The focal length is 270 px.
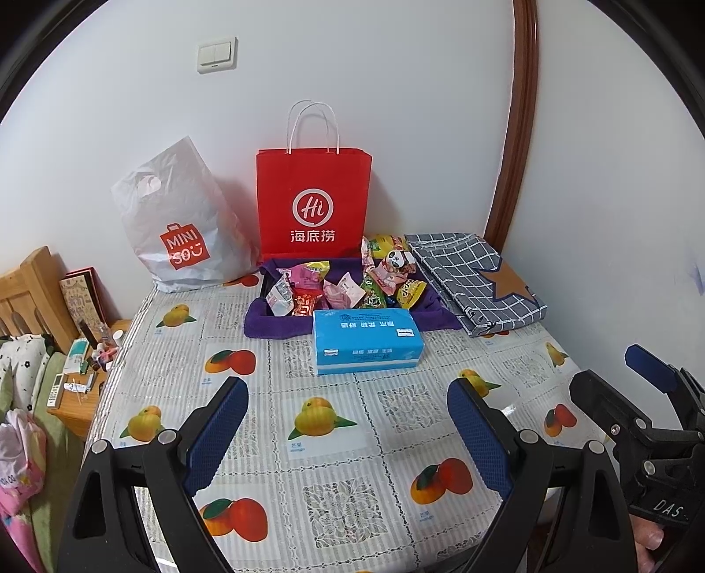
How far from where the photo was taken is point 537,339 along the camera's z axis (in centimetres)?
48.2

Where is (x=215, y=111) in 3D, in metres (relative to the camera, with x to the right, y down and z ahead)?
(-0.292, -0.430, 0.428)

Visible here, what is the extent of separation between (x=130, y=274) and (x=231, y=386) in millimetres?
787

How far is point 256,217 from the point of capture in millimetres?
615

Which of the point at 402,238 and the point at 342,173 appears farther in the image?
the point at 402,238

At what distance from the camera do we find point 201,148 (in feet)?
1.552

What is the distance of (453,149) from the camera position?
601 millimetres

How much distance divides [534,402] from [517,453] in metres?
0.401

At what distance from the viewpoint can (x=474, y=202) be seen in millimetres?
717

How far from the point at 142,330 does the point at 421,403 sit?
511mm

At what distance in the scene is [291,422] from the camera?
0.318 metres

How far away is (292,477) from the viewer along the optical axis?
0.258 meters

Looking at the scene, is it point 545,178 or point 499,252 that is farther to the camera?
point 499,252

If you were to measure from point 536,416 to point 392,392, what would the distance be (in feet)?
0.800

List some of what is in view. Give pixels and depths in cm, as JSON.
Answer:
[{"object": "glossy fruit-print tablecloth", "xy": [335, 463], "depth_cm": 27.7}, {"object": "soft purple cloth tray", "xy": [273, 326], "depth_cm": 42.5}]

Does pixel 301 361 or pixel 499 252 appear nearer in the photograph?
pixel 301 361

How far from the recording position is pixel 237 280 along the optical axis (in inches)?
22.48

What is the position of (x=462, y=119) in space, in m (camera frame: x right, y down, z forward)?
(0.307, -0.498, 0.547)
